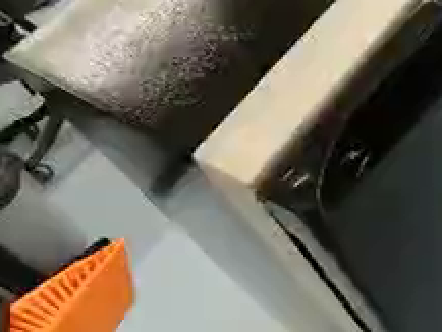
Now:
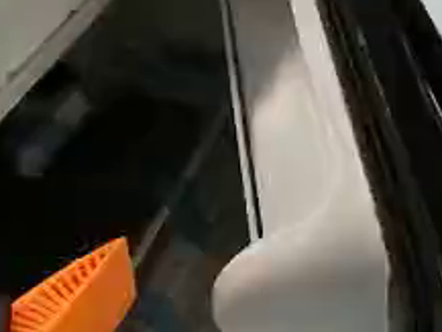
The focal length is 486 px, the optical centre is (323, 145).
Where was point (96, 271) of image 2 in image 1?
on the gripper
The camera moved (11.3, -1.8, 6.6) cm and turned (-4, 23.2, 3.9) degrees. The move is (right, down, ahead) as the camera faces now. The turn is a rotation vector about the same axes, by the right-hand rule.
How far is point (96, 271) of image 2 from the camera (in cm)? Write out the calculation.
Same point in image 1: it moves with the camera, so can't triangulate
Estimated depth ≈ 15.6 cm
